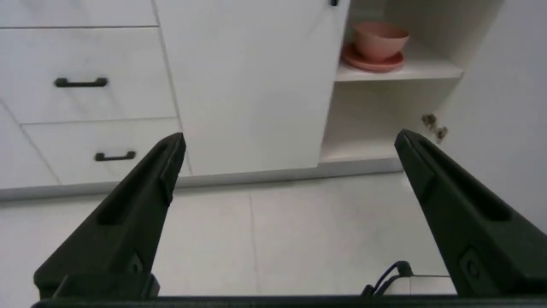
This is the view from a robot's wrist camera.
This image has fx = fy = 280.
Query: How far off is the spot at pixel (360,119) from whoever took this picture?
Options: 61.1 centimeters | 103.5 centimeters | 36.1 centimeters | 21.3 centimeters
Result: 103.5 centimeters
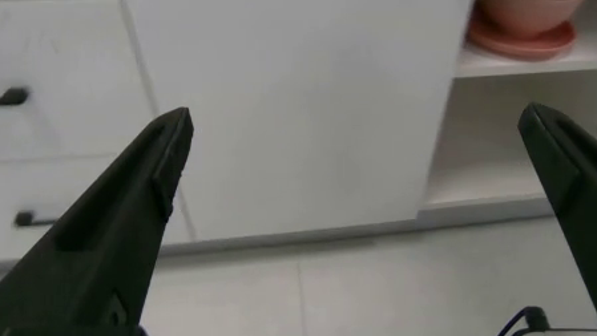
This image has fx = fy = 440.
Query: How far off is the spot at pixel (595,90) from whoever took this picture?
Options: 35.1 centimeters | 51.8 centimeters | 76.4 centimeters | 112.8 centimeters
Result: 76.4 centimeters
